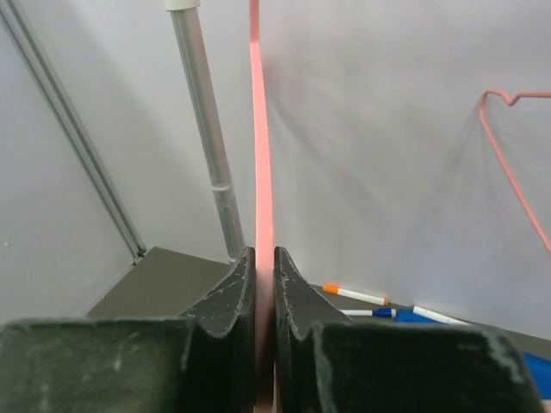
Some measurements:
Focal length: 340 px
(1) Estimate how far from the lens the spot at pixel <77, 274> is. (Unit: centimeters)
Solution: Around 75.2 cm.
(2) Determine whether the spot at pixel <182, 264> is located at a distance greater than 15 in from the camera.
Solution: yes
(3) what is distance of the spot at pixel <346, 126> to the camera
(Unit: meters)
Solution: Its depth is about 0.457 m.
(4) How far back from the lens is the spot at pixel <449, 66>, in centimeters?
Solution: It's roughly 36.5 cm from the lens.
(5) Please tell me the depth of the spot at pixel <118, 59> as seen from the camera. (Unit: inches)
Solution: I'd say 21.6 in.
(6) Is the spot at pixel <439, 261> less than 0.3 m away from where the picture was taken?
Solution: no
